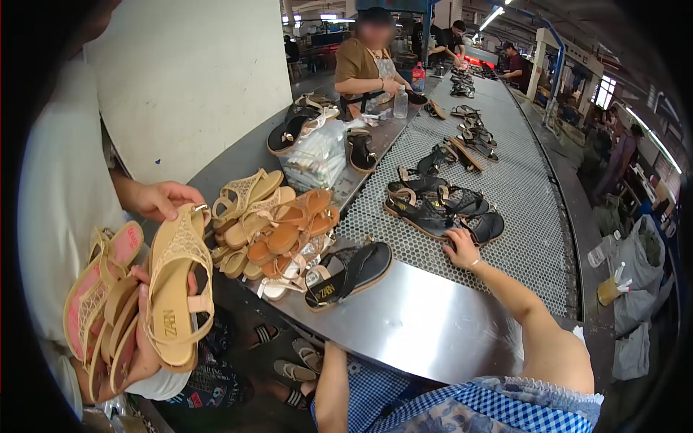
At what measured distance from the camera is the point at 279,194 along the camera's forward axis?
0.551 meters

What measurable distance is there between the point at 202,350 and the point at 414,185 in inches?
31.28

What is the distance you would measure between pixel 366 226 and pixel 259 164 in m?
0.360

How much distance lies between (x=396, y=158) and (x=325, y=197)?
40.8cm

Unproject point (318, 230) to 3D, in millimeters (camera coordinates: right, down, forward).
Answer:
(-91, 15, 519)

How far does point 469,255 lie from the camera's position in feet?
1.655

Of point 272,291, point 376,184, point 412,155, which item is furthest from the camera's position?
point 412,155

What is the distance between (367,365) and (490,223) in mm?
526

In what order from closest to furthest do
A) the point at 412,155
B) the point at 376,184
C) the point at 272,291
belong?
the point at 272,291 → the point at 376,184 → the point at 412,155

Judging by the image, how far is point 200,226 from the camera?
0.848 ft

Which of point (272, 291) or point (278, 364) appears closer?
point (272, 291)

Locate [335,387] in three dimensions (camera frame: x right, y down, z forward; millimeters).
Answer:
(-45, 349, 376)

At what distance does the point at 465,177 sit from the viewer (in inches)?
29.91

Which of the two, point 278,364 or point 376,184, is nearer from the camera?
point 376,184

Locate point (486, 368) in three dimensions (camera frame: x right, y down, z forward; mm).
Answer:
(279, 312, 340)

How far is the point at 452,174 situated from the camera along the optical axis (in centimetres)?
77.2

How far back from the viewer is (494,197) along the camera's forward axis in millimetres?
695

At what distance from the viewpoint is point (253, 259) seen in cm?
45.4

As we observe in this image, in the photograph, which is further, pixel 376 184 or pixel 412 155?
pixel 412 155

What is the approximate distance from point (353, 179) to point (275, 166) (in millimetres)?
253

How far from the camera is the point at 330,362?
1.371 feet

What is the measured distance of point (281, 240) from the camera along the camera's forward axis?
45.7cm

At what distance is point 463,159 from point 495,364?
739 mm
